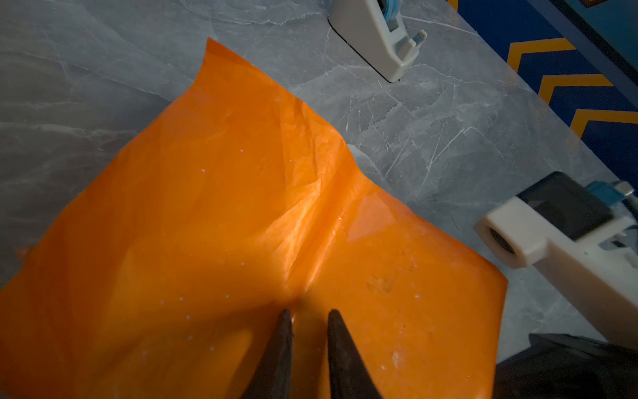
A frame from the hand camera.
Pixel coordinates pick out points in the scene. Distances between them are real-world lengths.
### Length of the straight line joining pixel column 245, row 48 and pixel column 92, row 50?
12.9 centimeters

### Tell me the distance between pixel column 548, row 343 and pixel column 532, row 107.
40.1 centimeters

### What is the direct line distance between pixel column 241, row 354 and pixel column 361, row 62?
30.4 centimeters

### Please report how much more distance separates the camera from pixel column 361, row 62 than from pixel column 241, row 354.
18.8 centimeters

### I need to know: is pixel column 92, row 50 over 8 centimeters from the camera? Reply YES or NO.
YES

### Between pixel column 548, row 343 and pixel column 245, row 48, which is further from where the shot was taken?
pixel column 245, row 48

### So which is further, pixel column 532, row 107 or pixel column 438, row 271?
pixel column 532, row 107

